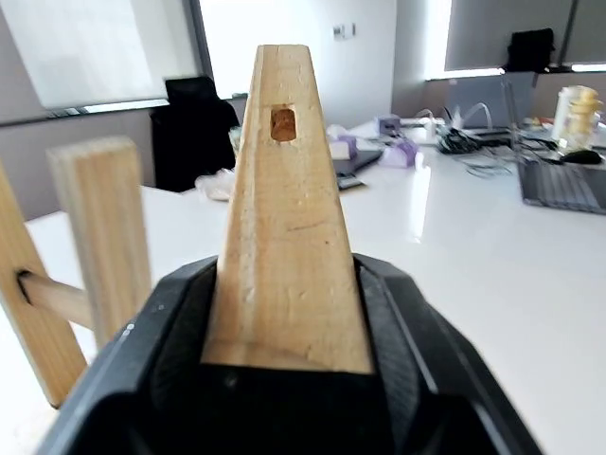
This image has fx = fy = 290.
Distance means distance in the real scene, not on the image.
Now find how far the spot at 287,327 is from the spot at 276,295.
1.0 centimetres
Now find how far the spot at 254,138 is from the spot at 293,248.
5.6 centimetres
Now find how far the spot at 235,312 is from the spot at 378,263.
4.2 centimetres
Distance of the spot at 254,138 from the lens?
11.8 centimetres
Need depth of the spot at 293,248 from the camera.
8.8 centimetres
In this photo, does the spot at 378,263 lie less than 11 centimetres from the point the shot was taken from? Write 1 for yes and 0 for no.
1
Of the spot at 268,176 and the spot at 287,327, which lies nearer to the camera?
The spot at 287,327
